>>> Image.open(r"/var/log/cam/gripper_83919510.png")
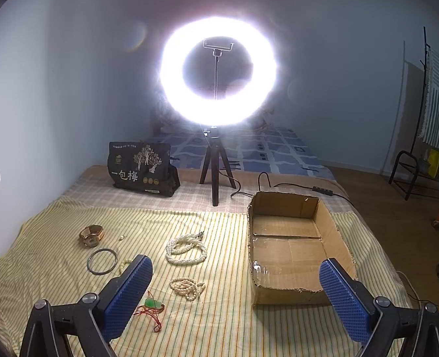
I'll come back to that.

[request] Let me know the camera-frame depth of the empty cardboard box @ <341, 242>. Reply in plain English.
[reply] Approximately 0.306 meters.
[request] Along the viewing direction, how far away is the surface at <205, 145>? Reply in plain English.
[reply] It's about 1.041 meters away.
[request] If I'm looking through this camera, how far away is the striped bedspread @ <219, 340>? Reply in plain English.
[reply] About 0.212 meters.
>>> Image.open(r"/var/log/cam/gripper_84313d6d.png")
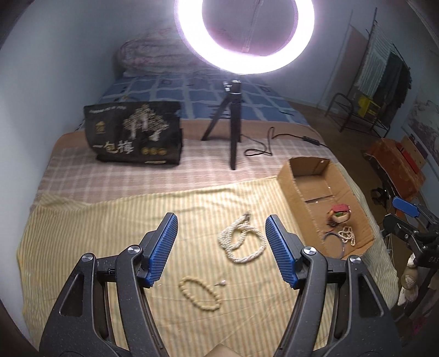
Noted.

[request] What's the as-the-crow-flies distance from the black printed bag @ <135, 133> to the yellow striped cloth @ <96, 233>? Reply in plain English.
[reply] Roughly 0.217 meters.
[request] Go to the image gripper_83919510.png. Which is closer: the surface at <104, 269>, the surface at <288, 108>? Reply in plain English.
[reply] Should be the surface at <104, 269>.
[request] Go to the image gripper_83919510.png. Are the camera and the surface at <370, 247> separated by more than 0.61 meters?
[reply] Nope
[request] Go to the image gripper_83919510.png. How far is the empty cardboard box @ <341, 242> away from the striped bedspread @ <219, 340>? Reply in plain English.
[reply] Best guess: 0.268 meters.
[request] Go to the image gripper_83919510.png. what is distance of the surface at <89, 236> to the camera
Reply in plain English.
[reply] The depth is 0.360 meters.
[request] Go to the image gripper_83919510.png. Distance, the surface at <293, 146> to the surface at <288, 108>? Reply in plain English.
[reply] My estimate is 0.672 meters.
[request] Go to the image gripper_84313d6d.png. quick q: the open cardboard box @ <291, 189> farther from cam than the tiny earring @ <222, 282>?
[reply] Yep
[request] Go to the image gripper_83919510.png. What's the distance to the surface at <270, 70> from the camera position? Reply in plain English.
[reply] 0.423 meters, roughly.
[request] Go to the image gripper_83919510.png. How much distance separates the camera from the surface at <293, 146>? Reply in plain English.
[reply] Approximately 1.135 meters.
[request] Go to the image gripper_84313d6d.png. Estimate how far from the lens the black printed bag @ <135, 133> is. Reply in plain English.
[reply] Close to 0.317 meters.
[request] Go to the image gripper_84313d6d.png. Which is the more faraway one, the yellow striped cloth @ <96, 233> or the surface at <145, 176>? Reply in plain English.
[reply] Looks like the surface at <145, 176>.
